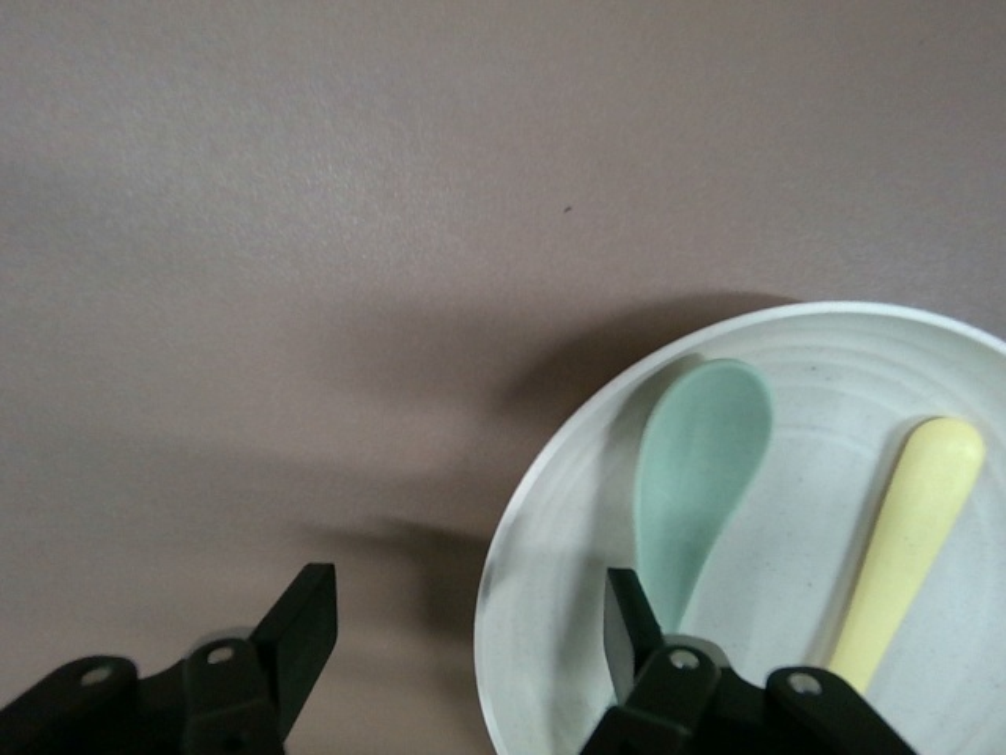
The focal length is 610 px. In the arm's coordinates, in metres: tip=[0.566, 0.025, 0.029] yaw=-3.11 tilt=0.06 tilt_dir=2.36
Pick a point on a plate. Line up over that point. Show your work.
Plate: at (543, 519)
Where the gripper would land: (471, 562)
Error right in the picture ~ 0.022 m
Error up in the picture ~ 0.015 m
Picture right, in the arm's axes = (cos(yaw), sin(yaw)) = (cos(-3.11), sin(-3.11)) = (-1.000, -0.032)
Picture up, in the arm's axes = (-sin(yaw), cos(yaw)) = (0.032, -1.000)
Move = error right * picture right + error up * picture up = 0.022 * (-1.000, -0.032) + 0.015 * (0.032, -1.000) = (-0.022, -0.016) m
New position = tip + move = (0.566, 0.025) + (-0.022, -0.016) = (0.544, 0.009) m
Distance to move = sqrt((-0.022)**2 + (-0.016)**2) = 0.027 m
Already lined up (within 0.02 m)? 0.027 >= 0.02, so no
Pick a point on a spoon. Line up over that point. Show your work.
Spoon: at (700, 472)
Where the gripper would land: (471, 562)
Error right in the picture ~ 0.070 m
Error up in the picture ~ 0.031 m
Picture right, in the arm's axes = (cos(yaw), sin(yaw)) = (cos(-3.11), sin(-3.11)) = (-1.000, -0.032)
Picture up, in the arm's axes = (-sin(yaw), cos(yaw)) = (0.032, -1.000)
Move = error right * picture right + error up * picture up = 0.070 * (-1.000, -0.032) + 0.031 * (0.032, -1.000) = (-0.069, -0.033) m
New position = tip + move = (0.566, 0.025) + (-0.069, -0.033) = (0.497, -0.008) m
Distance to move = sqrt((-0.069)**2 + (-0.033)**2) = 0.076 m
Already lined up (within 0.02 m)? 0.076 >= 0.02, so no
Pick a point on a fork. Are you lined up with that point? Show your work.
Fork: at (914, 535)
Where the gripper would land: (471, 562)
Error right in the picture ~ 0.140 m
Error up in the picture ~ 0.008 m
Picture right, in the arm's axes = (cos(yaw), sin(yaw)) = (cos(-3.11), sin(-3.11)) = (-1.000, -0.032)
Picture up, in the arm's axes = (-sin(yaw), cos(yaw)) = (0.032, -1.000)
Move = error right * picture right + error up * picture up = 0.140 * (-1.000, -0.032) + 0.008 * (0.032, -1.000) = (-0.140, -0.012) m
New position = tip + move = (0.566, 0.025) + (-0.140, -0.012) = (0.426, 0.013) m
Distance to move = sqrt((-0.140)**2 + (-0.012)**2) = 0.141 m
Lined up (within 0.02 m)? 0.141 >= 0.02, so no
